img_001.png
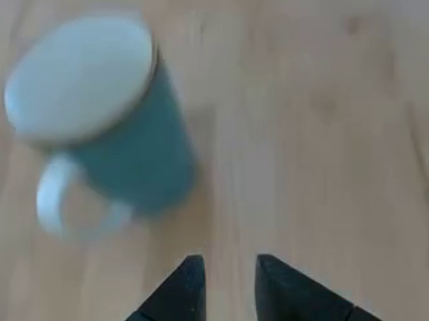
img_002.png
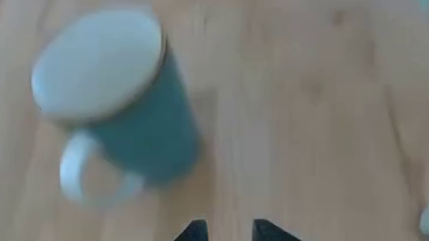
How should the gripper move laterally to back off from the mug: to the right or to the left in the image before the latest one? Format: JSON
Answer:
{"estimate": "right"}
